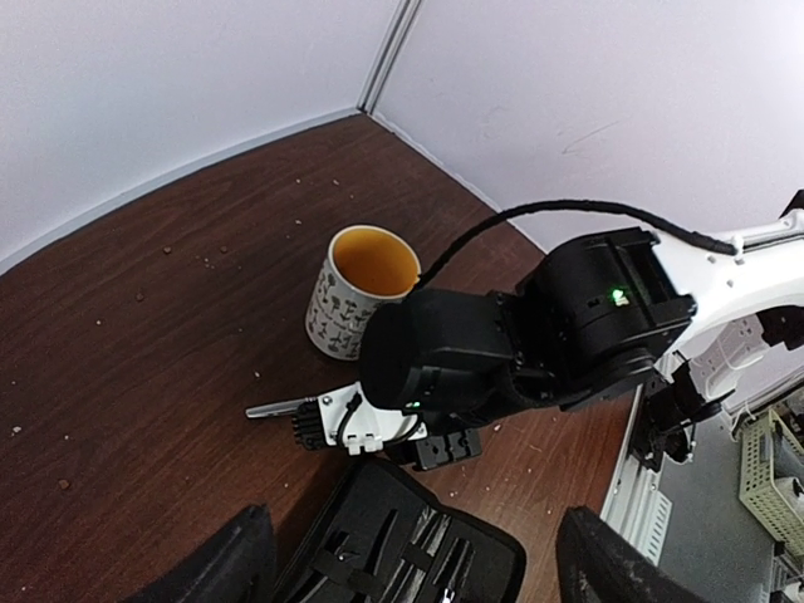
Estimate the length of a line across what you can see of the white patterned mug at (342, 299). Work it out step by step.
Actual size ~ 13.7 cm
Edges: (312, 339), (395, 234)
Size in the image = sqrt((395 - 312)**2 + (339 - 234)**2) = 134 px
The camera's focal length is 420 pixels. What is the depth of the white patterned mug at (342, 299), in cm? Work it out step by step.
Distance from the camera = focal length * actual size / size in the image = 420 * 13.7 / 134 = 42.9 cm
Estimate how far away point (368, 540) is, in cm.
32.9
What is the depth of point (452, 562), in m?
0.35
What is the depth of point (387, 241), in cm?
41.0
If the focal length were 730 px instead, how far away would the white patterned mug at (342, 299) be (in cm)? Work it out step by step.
Distance from the camera = focal length * actual size / size in the image = 730 * 13.7 / 134 = 74.6 cm
